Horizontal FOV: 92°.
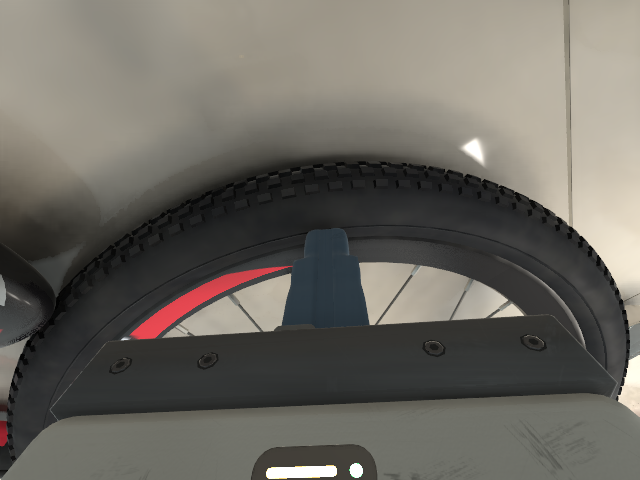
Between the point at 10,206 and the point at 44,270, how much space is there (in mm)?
51

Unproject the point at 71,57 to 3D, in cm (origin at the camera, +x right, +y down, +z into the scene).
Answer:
(-11.3, -8.3, 14.2)

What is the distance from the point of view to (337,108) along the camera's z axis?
0.598 ft

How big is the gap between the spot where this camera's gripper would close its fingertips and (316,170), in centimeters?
4.6

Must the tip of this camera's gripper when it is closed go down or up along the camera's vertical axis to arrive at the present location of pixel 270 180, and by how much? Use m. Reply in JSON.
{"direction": "up", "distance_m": 0.036}

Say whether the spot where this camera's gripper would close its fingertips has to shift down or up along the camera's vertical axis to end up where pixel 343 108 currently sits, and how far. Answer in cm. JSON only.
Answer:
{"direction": "up", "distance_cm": 8.0}

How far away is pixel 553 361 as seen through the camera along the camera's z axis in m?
0.062

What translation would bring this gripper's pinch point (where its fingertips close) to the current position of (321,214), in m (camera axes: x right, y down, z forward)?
(-0.003, -0.017, 0.005)

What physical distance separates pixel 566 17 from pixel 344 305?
21.3 cm

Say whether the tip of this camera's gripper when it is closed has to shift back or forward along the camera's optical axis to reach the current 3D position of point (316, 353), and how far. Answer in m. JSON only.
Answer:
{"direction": "back", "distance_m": 0.094}

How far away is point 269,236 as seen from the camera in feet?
0.560

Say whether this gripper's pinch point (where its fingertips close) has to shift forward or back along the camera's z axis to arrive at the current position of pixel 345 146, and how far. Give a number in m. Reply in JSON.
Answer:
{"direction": "forward", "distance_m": 0.035}

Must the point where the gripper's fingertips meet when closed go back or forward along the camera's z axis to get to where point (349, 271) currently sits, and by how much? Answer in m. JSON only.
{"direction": "back", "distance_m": 0.043}

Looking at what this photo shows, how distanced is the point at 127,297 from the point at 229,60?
0.457 ft

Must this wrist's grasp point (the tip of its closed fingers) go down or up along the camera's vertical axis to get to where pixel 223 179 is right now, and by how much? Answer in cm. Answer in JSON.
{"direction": "up", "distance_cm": 4.1}

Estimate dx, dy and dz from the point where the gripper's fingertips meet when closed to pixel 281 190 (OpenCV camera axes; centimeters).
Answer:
(-2.4, -2.9, 0.3)

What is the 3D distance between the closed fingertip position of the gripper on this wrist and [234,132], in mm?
85

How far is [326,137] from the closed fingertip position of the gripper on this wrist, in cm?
7.2

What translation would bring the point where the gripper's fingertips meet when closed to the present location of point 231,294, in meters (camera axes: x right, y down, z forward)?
(-0.064, 0.034, 0.046)

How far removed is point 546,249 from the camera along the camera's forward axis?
7.81 inches
